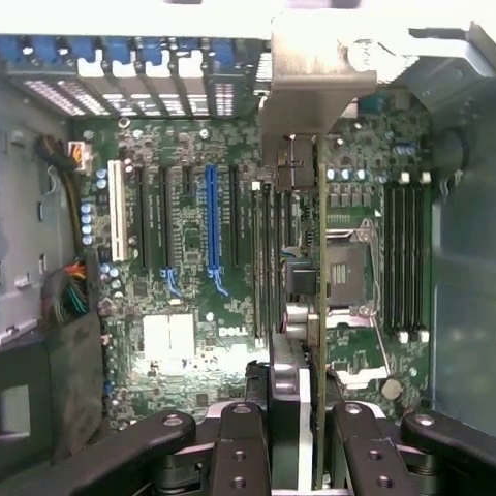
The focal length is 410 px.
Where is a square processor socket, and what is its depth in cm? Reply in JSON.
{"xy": [345, 255], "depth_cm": 37.9}
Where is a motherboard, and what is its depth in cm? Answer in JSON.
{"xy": [191, 231], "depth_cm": 36.5}
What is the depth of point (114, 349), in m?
0.364
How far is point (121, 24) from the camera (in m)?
0.208
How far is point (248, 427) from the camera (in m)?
0.100
